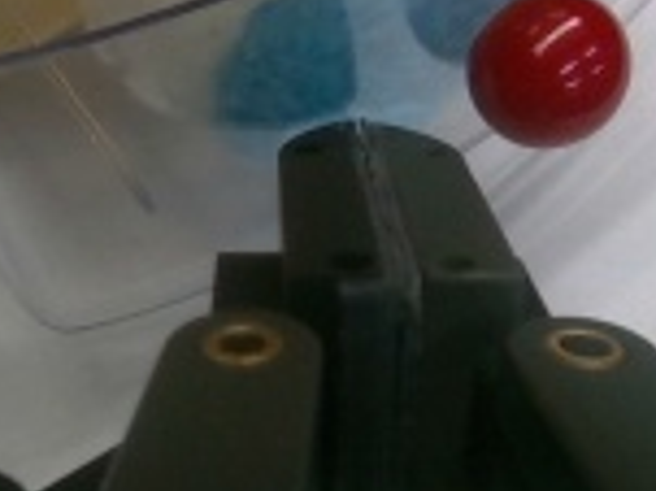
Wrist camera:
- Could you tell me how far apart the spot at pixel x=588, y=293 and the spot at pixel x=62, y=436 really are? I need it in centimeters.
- Around 8.7 cm
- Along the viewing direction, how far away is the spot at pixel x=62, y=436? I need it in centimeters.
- Around 14.0 cm
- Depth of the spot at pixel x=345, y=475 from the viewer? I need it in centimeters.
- Around 9.0 cm
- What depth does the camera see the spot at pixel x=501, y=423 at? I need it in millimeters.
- Around 83 mm
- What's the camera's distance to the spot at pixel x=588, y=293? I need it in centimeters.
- Around 15.7 cm
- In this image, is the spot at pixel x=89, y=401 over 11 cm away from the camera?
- Yes
